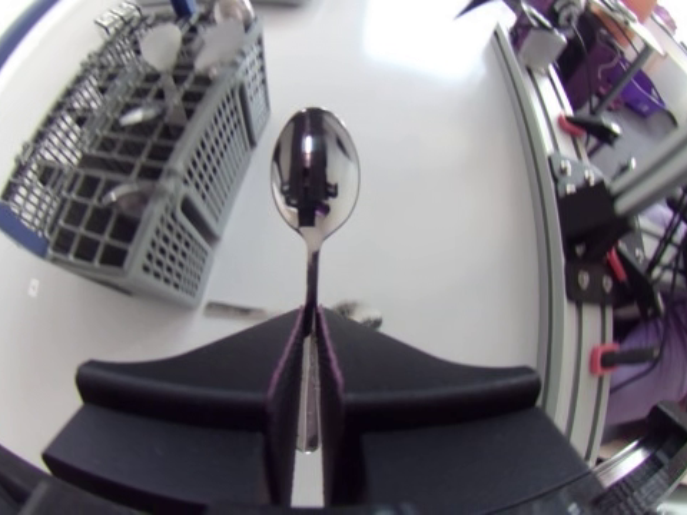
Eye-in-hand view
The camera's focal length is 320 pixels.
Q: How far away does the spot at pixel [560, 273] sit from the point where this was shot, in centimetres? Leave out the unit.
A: 24.8
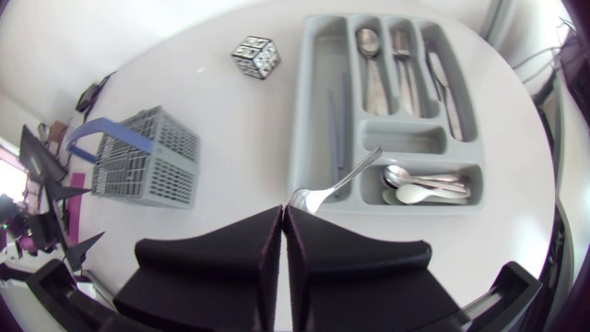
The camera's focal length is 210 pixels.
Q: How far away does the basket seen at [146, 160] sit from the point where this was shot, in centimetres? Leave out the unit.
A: 24.5
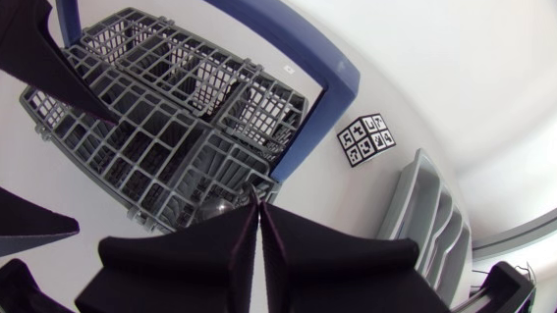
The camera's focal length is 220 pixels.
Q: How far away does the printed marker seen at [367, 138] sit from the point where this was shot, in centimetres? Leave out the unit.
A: 30.8
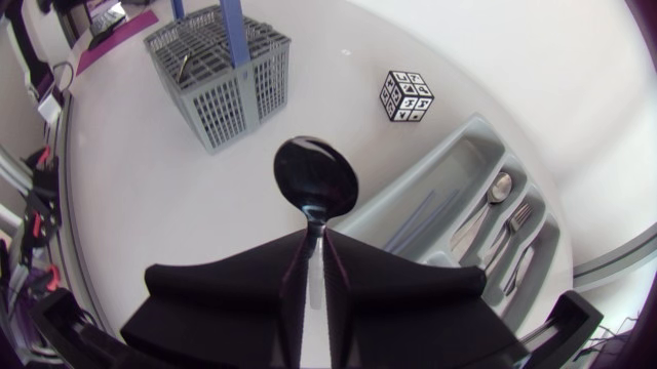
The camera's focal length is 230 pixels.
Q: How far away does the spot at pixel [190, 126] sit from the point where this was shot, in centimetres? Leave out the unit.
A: 31.0
